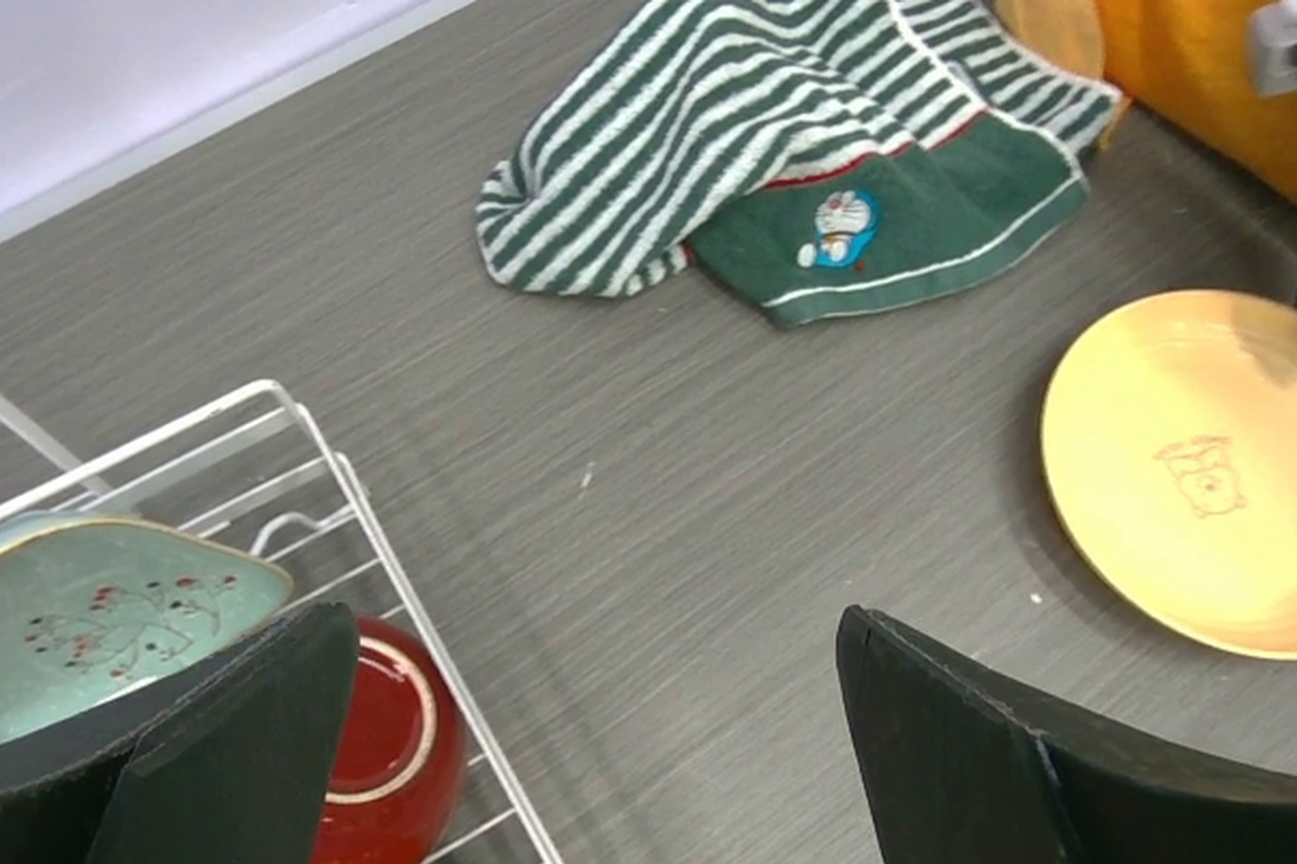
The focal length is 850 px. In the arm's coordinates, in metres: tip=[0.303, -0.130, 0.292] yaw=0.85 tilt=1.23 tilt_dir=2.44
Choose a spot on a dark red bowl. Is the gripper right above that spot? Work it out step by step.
Dark red bowl: at (399, 760)
Spot straight below the gripper: (616, 751)
Offset right in the picture ≈ -0.072 m
Offset up in the picture ≈ -0.013 m
Picture right, in the arm's axes = (cos(yaw), sin(yaw)) = (cos(0.85), sin(0.85)) = (0.660, 0.751)
Picture up, in the arm's axes = (-sin(yaw), cos(yaw)) = (-0.751, 0.660)
Move = offset right × picture right + offset up × picture up = -0.072 × (0.660, 0.751) + (-0.013) × (-0.751, 0.660) = (-0.038, -0.063) m
Goal = tip + move = (0.303, -0.130) + (-0.038, -0.063) = (0.265, -0.193) m
Distance to move = √((-0.038)² + (-0.063)²) = 0.074 m
Lined up (within 0.02 m)? 0.074 ≥ 0.02, so no
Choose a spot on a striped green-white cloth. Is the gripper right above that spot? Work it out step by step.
Striped green-white cloth: at (841, 155)
Spot straight below the gripper: (616, 751)
Offset right in the picture ≈ 0.116 m
Offset up in the picture ≈ 0.289 m
Picture right, in the arm's axes = (cos(yaw), sin(yaw)) = (cos(0.85), sin(0.85)) = (0.660, 0.751)
Picture up, in the arm's axes = (-sin(yaw), cos(yaw)) = (-0.751, 0.660)
Move = offset right × picture right + offset up × picture up = 0.116 × (0.660, 0.751) + 0.289 × (-0.751, 0.660) = (-0.140, 0.278) m
Goal = tip + move = (0.303, -0.130) + (-0.140, 0.278) = (0.163, 0.148) m
Distance to move = √((-0.140)² + 0.278²) = 0.311 m
Lined up (within 0.02 m)? 0.311 ≥ 0.02, so no
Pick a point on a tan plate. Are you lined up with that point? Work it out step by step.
Tan plate: at (1171, 406)
Spot straight below the gripper: (616, 751)
Offset right in the picture ≈ 0.303 m
Offset up in the picture ≈ 0.180 m
Picture right, in the arm's axes = (cos(yaw), sin(yaw)) = (cos(0.85), sin(0.85)) = (0.660, 0.751)
Picture up, in the arm's axes = (-sin(yaw), cos(yaw)) = (-0.751, 0.660)
Move = offset right × picture right + offset up × picture up = 0.303 × (0.660, 0.751) + 0.180 × (-0.751, 0.660) = (0.065, 0.346) m
Goal = tip + move = (0.303, -0.130) + (0.065, 0.346) = (0.368, 0.216) m
Distance to move = √(0.065² + 0.346²) = 0.352 m
Lined up (within 0.02 m)? 0.352 ≥ 0.02, so no
